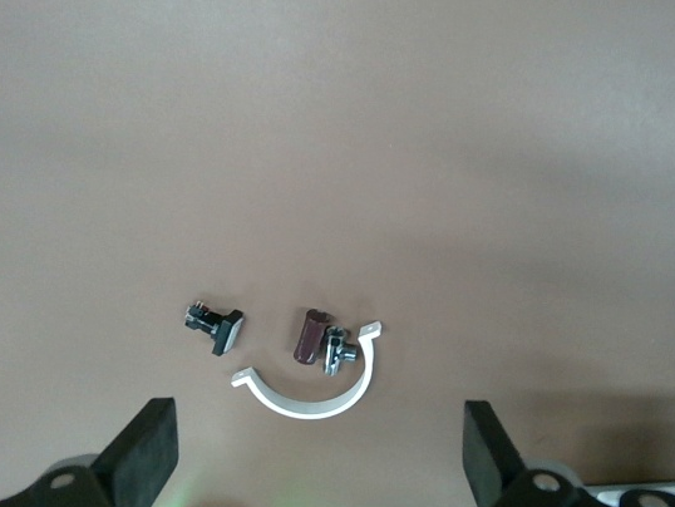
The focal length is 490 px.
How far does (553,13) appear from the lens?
457mm

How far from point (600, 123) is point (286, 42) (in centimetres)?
33.2

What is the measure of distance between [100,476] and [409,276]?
46.9cm

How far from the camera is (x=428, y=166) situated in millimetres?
517

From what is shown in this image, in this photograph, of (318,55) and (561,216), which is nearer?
(318,55)

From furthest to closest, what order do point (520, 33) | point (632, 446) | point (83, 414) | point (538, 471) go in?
point (83, 414) > point (632, 446) > point (520, 33) > point (538, 471)

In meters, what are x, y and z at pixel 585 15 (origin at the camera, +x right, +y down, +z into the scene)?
(0.240, -0.230, 0.456)

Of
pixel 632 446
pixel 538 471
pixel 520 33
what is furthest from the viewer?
pixel 632 446

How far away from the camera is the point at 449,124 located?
0.501 m

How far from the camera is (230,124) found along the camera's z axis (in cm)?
52.0

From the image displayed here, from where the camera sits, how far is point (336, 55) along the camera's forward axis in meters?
0.487

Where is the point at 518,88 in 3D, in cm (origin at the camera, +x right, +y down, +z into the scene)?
(18.4, -16.7, 48.3)

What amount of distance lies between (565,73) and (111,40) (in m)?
0.464

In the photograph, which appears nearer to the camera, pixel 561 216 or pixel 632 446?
pixel 561 216

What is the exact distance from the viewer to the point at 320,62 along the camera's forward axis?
491mm

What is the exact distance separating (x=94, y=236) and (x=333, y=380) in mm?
337

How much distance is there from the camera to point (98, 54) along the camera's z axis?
0.506 metres

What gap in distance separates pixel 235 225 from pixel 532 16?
37.8 cm

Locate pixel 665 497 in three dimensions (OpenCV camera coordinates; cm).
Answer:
(6.6, 4.9, 9.6)

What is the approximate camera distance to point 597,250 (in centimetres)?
53.4

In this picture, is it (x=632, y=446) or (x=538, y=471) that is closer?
(x=538, y=471)

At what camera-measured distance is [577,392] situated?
0.597 metres

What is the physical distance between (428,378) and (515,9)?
42.3 centimetres
